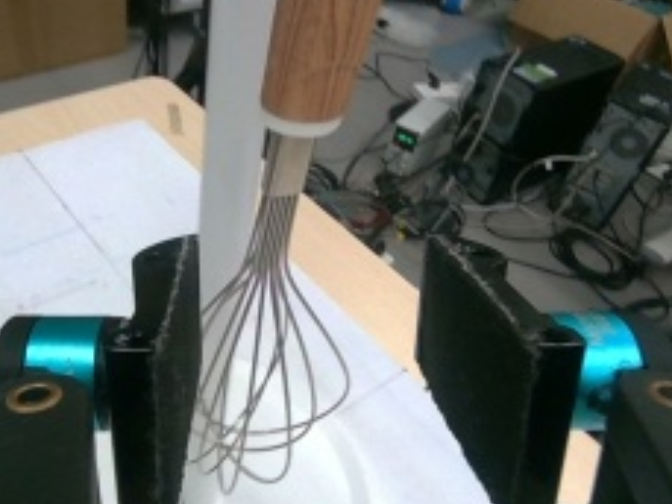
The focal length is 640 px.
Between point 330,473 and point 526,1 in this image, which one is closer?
point 330,473

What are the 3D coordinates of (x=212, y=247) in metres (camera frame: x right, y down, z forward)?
(-0.042, -0.001, 0.215)

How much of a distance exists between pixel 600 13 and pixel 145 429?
2820 mm

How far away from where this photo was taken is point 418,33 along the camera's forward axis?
2.764 m

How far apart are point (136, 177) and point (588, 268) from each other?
141.3 centimetres

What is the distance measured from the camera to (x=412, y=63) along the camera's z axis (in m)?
2.553

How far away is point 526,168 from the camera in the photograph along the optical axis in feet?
5.924

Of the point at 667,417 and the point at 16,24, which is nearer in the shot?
the point at 667,417

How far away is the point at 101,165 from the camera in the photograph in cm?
59.1

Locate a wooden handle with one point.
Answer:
(333, 7)

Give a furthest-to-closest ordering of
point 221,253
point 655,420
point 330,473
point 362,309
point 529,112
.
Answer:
1. point 529,112
2. point 362,309
3. point 330,473
4. point 221,253
5. point 655,420

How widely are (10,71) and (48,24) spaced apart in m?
0.181

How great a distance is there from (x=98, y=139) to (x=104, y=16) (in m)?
1.522

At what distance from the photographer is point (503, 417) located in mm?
85

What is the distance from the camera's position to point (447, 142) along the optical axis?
6.471 feet

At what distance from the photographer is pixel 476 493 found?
1.386 feet

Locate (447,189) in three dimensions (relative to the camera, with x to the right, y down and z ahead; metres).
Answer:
(0.306, -0.177, 1.870)

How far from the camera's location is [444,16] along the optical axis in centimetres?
296.3
